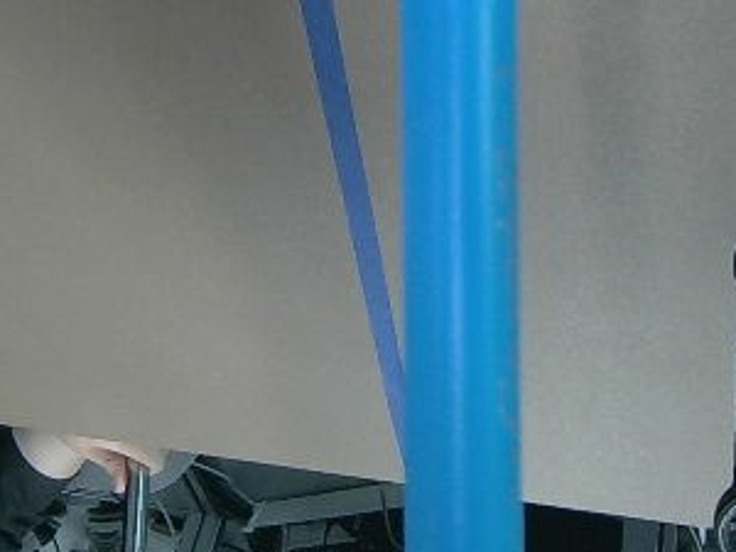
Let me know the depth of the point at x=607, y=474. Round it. Estimated at 51 centimetres.
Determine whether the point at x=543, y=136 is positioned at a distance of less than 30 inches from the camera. Yes
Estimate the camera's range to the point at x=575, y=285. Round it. 41 centimetres or so.
